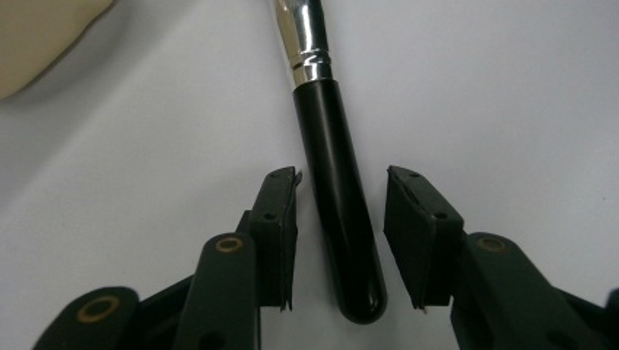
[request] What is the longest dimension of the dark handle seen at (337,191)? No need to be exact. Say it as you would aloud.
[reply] Sixty-eight millimetres
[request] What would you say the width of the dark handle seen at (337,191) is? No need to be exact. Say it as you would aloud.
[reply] Thirteen millimetres
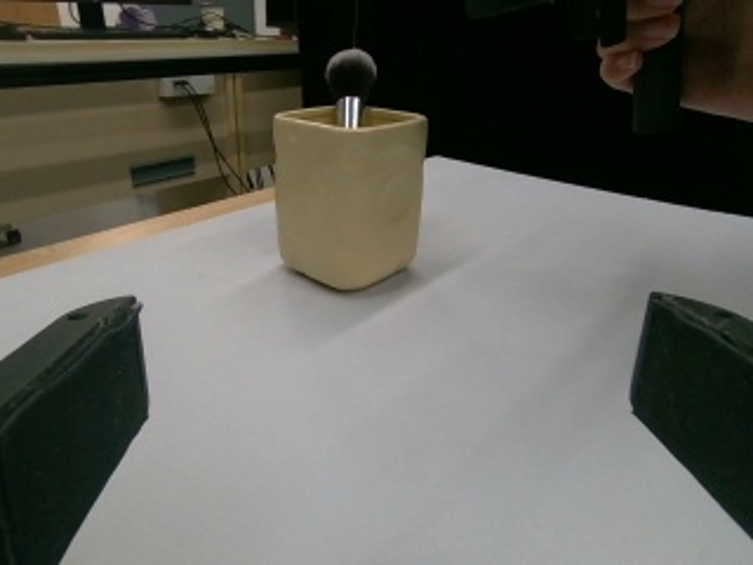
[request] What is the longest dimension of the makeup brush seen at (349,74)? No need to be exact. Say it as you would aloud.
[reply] Forty-nine millimetres
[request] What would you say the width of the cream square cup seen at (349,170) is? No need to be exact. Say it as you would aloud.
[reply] Ninety-seven millimetres
